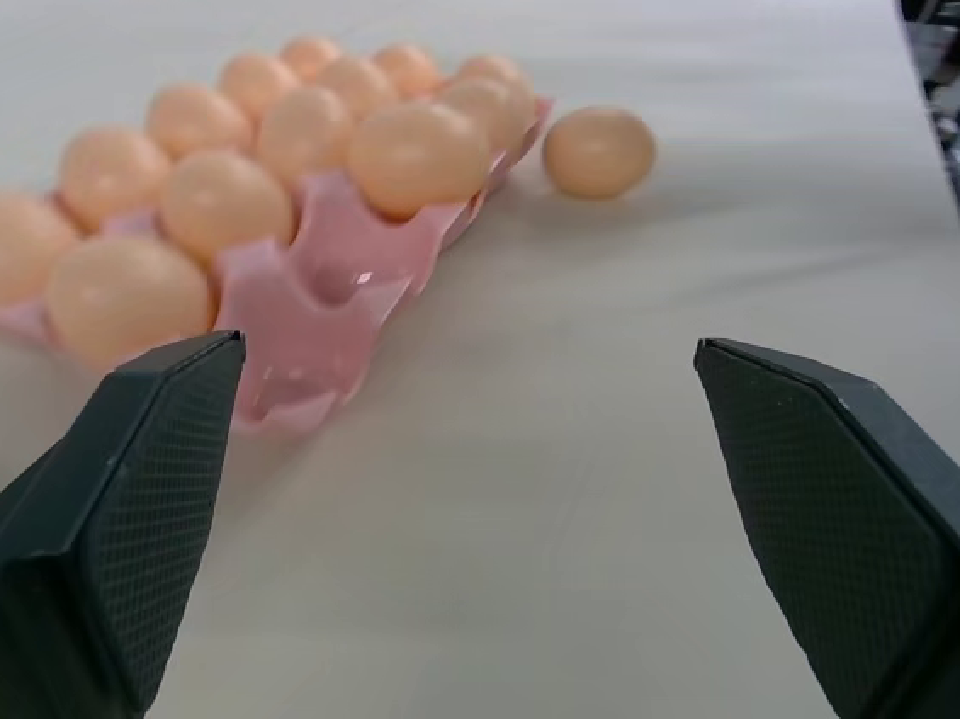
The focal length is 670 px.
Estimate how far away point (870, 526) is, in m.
0.065
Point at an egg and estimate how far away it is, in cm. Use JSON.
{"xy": [418, 153], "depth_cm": 20.6}
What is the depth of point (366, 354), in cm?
18.0
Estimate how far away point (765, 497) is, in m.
0.084
